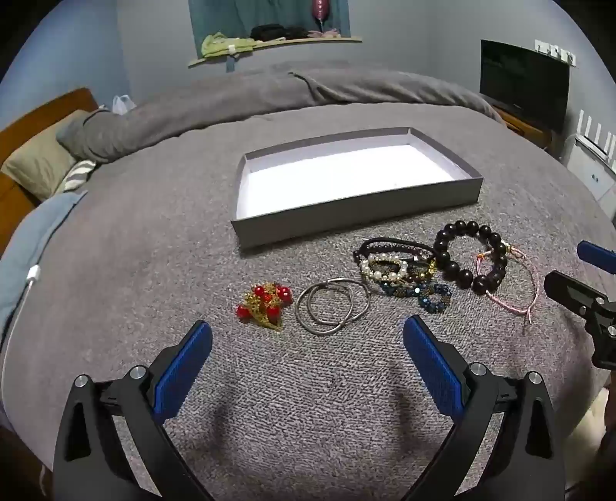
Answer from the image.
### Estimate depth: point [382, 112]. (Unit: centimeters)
54.3

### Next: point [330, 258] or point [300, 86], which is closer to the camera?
point [330, 258]

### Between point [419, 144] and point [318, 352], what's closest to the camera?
point [318, 352]

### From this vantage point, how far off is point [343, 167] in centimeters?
32.9

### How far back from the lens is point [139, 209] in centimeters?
34.3

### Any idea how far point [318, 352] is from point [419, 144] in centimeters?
36.1

